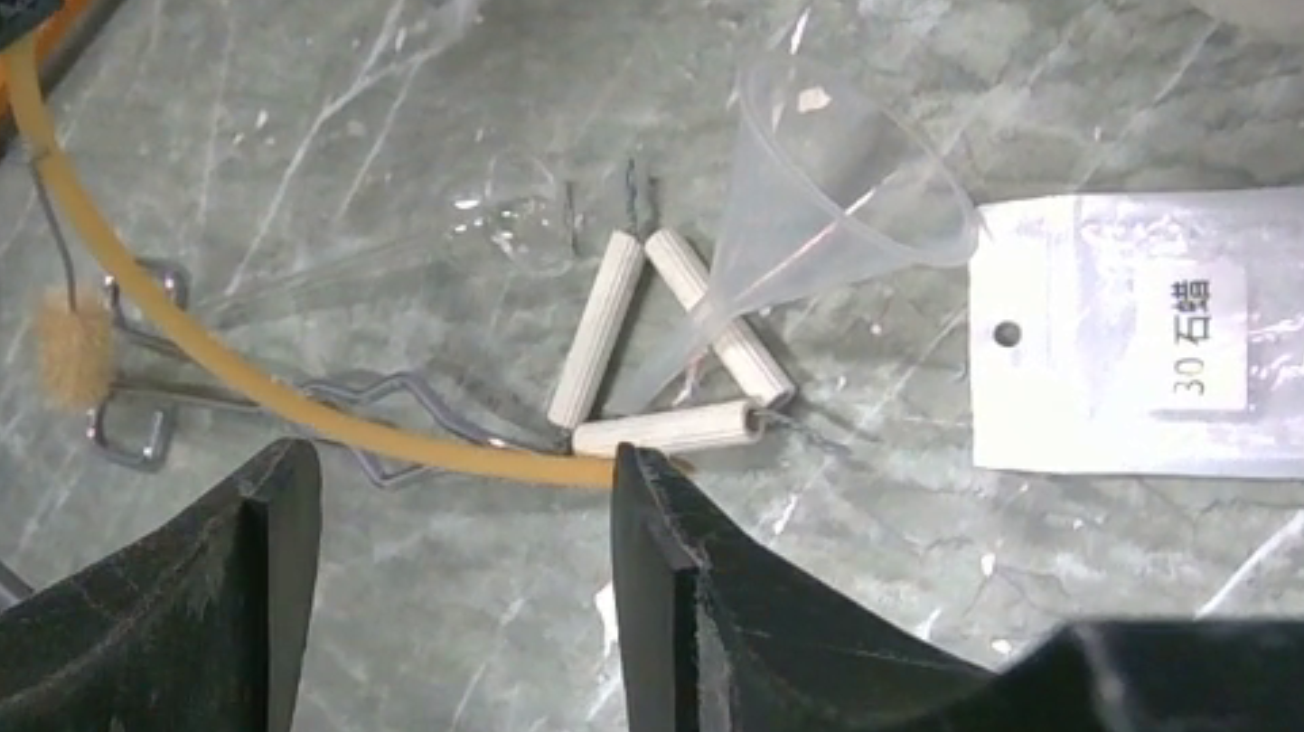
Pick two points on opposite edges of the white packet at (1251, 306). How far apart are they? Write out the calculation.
Actual size ≈ 5.7 cm
Opposite edges: (1248, 189), (1256, 477)
Size in the image = √((1256 - 1248)² + (477 - 189)²) = 288 px
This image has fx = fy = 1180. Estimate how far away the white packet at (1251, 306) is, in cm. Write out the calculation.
Distance from the camera = focal length × actual size / size in the image = 1180 × 5.7 / 288 = 23.4 cm
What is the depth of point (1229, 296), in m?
0.234
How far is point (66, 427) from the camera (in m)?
0.477
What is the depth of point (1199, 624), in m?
0.036
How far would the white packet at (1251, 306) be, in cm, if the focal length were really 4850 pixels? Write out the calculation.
Distance from the camera = focal length × actual size / size in the image = 4850 × 5.7 / 288 = 96.0 cm
